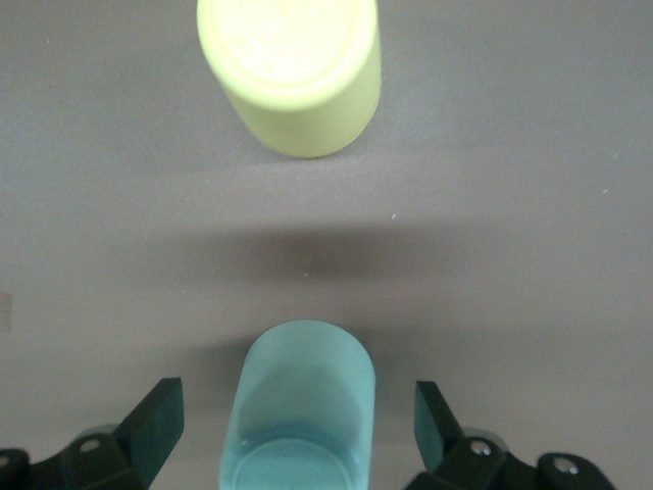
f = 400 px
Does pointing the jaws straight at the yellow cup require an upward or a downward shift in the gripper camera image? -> up
